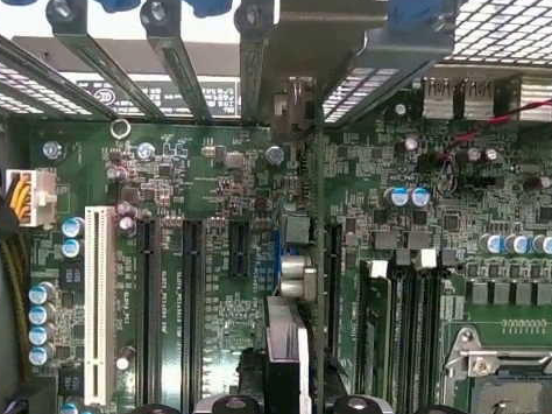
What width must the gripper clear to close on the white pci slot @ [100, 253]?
1.3 cm
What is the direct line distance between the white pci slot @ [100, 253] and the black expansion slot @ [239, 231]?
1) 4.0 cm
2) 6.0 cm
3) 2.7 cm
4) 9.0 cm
2
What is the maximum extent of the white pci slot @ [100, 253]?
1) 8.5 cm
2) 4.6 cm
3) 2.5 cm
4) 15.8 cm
1
